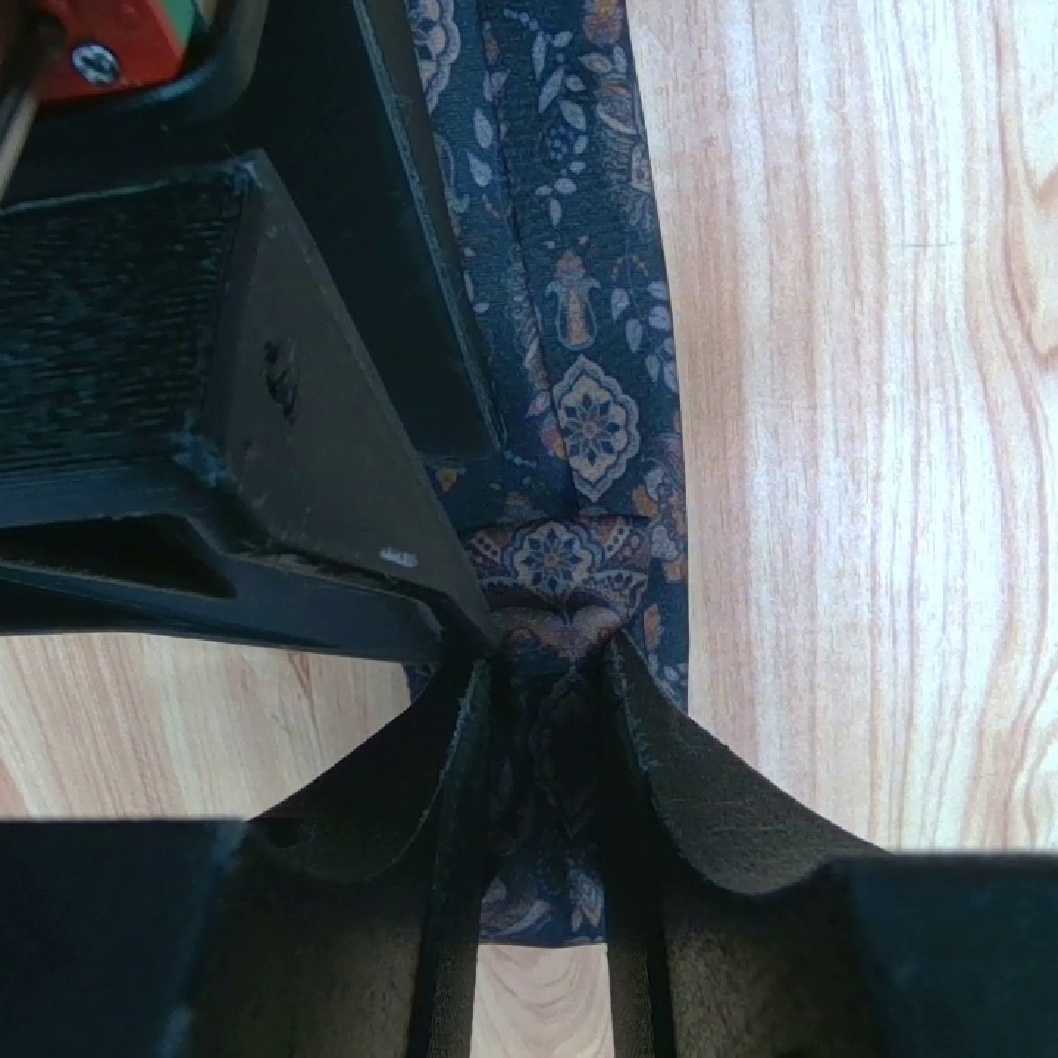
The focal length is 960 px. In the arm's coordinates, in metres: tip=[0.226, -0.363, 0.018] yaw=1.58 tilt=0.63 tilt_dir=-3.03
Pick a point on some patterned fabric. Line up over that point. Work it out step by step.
Patterned fabric: at (570, 504)
Spot straight below the gripper: (549, 660)
Offset right in the image ≈ 0.002 m
Offset up in the image ≈ 0.024 m
Image right, in the arm's axes = (cos(yaw), sin(yaw)) = (cos(1.58), sin(1.58)) = (-0.009, 1.000)
Image up, in the arm's axes = (-sin(yaw), cos(yaw)) = (-1.000, -0.009)
Move = offset right * image right + offset up * image up = 0.002 * (-0.009, 1.000) + 0.024 * (-1.000, -0.009) = (-0.024, 0.002) m
Target = tip + move = (0.226, -0.363) + (-0.024, 0.002) = (0.202, -0.361) m
Distance to move = sqrt((-0.024)^2 + 0.002^2) = 0.024 m
Lined up before the move (within 0.02 m)? 0.024 >= 0.02, so no
